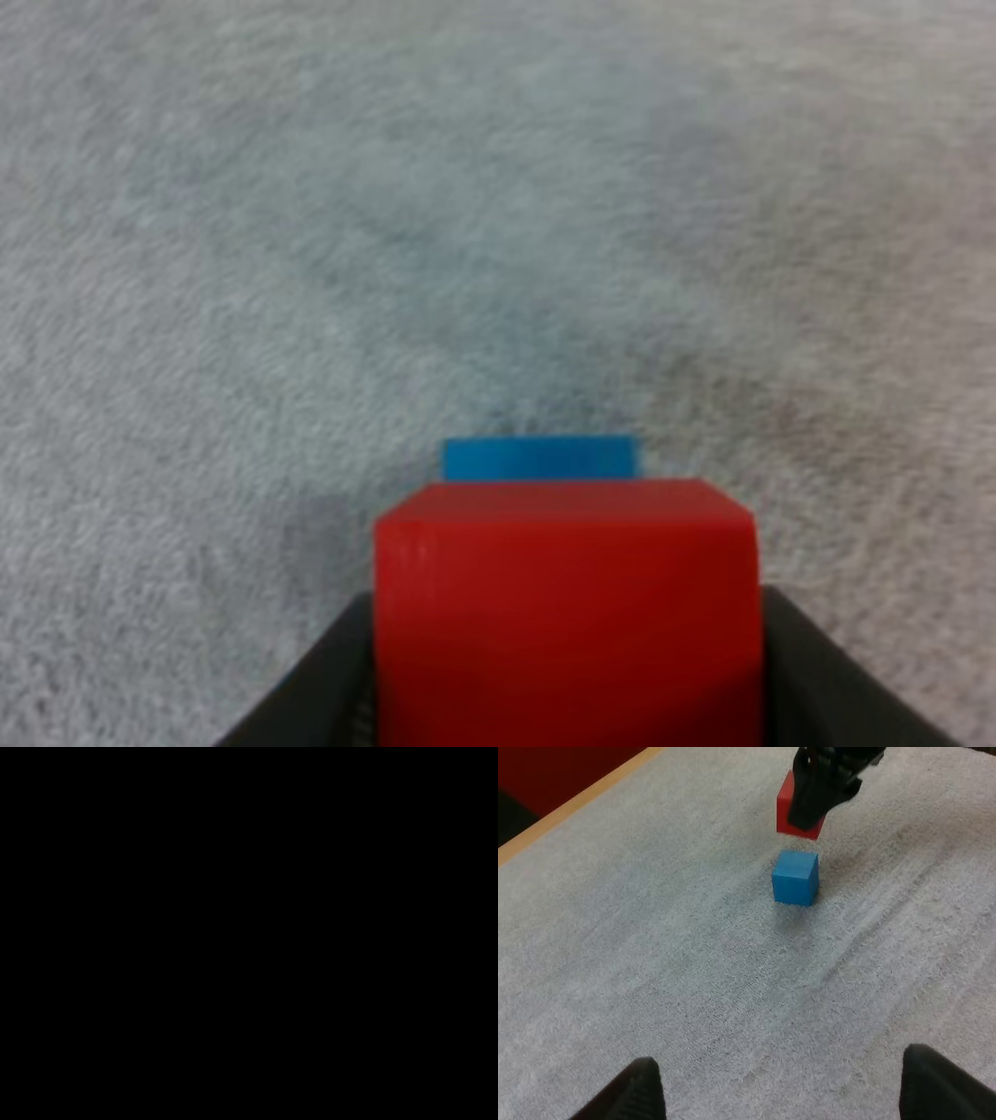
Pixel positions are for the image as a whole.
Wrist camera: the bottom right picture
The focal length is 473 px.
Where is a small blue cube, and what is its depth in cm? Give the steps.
Location: (795, 879)
Opposite edges: (796, 850), (796, 904)
Apparent size = 904 - 850 = 54 px
Actual size: about 5.5 cm
Depth = focal length * actual size / apparent size = 473 * 5.5 / 54 = 48.2 cm
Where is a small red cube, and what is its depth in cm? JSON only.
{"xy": [787, 802], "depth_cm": 39.7}
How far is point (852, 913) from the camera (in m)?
0.48
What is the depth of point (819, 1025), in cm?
40.8
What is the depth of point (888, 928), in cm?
46.2
